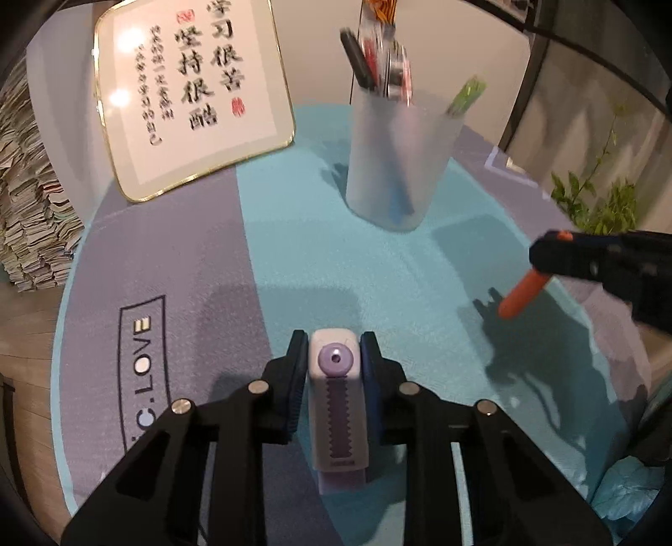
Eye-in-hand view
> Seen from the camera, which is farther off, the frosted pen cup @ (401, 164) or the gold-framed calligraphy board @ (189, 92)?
the gold-framed calligraphy board
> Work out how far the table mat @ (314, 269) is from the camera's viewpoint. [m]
0.163 m
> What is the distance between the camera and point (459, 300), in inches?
6.2 in
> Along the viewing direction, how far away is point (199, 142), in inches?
7.7 in
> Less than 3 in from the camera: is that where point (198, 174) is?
nope
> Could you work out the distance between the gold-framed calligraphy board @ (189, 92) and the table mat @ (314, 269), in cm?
20.9 cm
